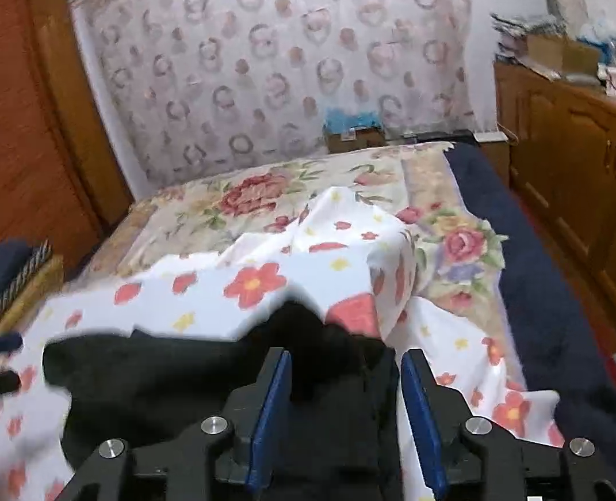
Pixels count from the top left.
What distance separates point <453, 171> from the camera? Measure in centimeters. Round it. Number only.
107
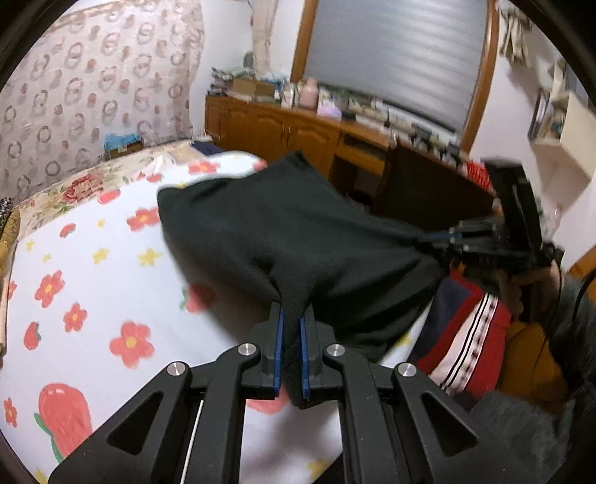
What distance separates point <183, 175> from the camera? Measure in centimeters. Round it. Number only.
36
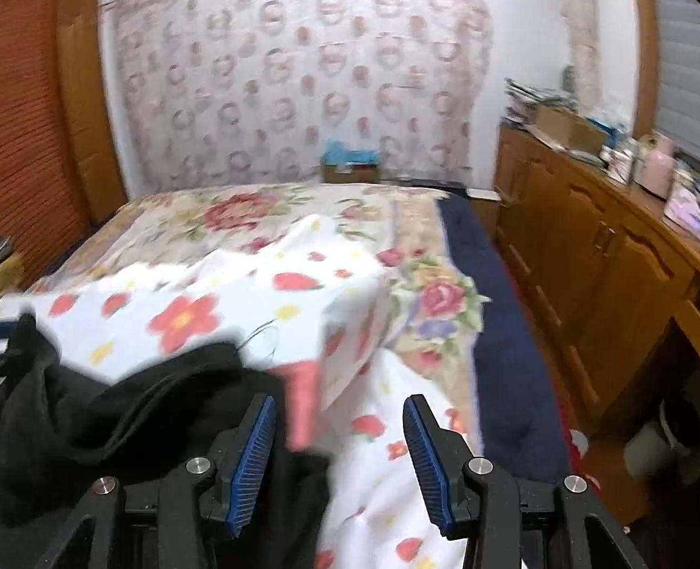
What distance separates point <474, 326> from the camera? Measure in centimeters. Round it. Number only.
62
